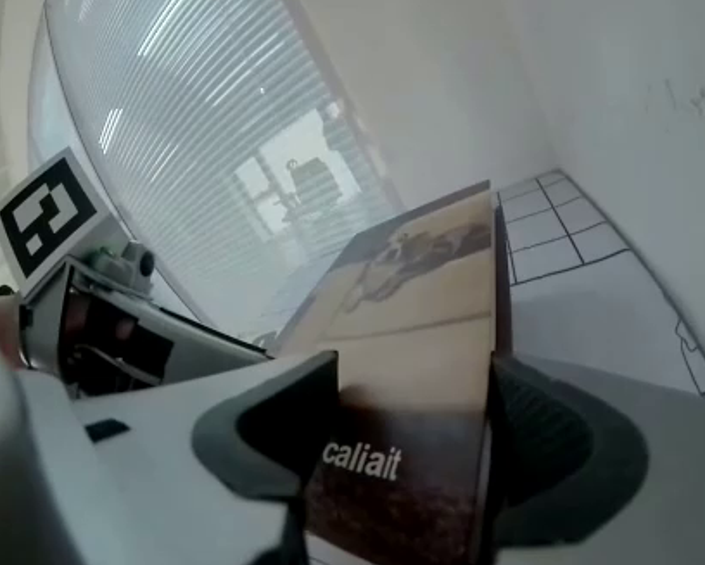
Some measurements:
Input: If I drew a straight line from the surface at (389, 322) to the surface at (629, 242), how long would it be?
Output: 9 in.
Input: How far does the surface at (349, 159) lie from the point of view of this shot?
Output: 18 in.
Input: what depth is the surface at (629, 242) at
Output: 6 in.
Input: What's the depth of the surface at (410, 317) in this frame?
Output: 4 in.
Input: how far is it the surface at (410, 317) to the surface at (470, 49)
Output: 15 in.
